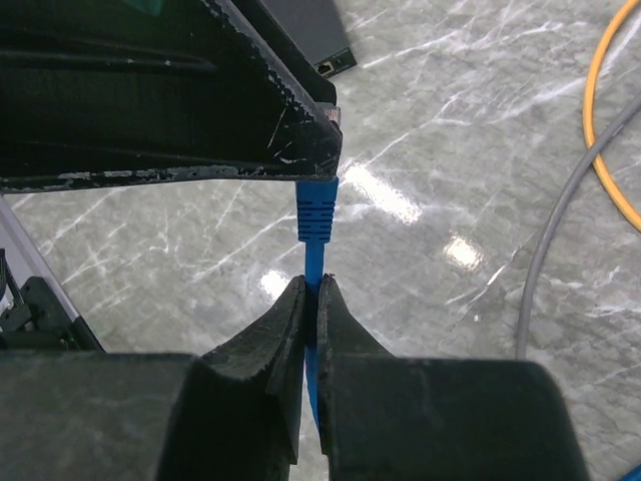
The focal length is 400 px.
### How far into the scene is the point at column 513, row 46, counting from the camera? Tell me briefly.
Somewhere near 30 centimeters.

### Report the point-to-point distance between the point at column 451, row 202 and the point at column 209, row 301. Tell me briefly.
Just about 22 centimeters.

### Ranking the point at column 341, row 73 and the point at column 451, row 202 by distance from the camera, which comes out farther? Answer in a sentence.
It would be the point at column 341, row 73.

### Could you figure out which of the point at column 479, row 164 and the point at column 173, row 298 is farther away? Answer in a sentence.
The point at column 173, row 298 is further away.

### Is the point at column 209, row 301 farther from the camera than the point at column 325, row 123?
Yes

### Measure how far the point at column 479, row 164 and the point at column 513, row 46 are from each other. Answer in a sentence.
The distance is about 10 centimeters.

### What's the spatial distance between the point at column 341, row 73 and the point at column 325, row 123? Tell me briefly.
About 29 centimeters apart.

